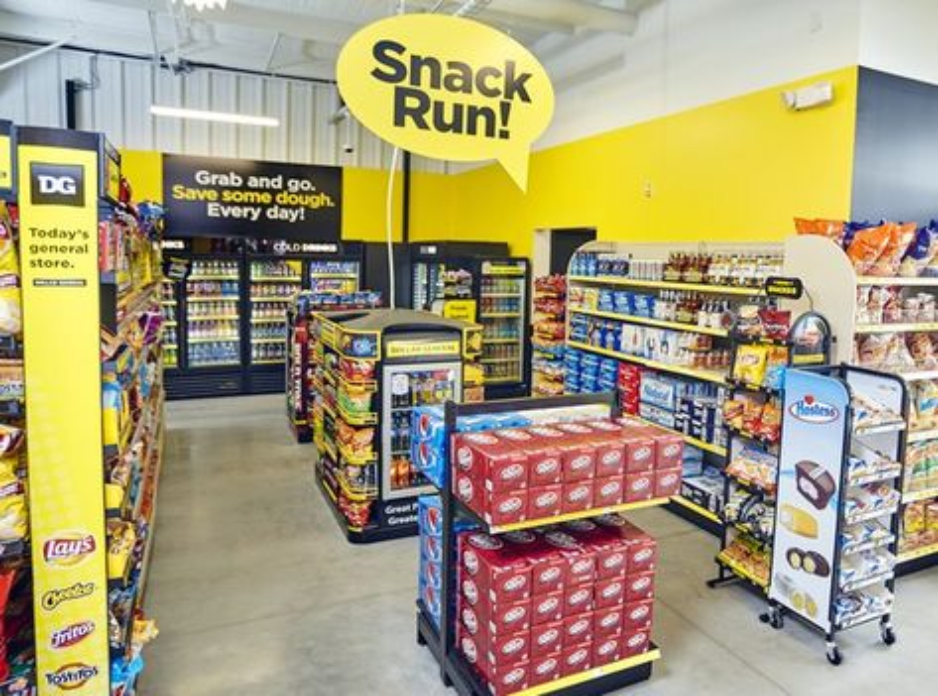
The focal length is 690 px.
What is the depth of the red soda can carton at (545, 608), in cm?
294.3
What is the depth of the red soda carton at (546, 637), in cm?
296.9
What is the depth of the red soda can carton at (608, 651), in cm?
314.6
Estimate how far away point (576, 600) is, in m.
3.008
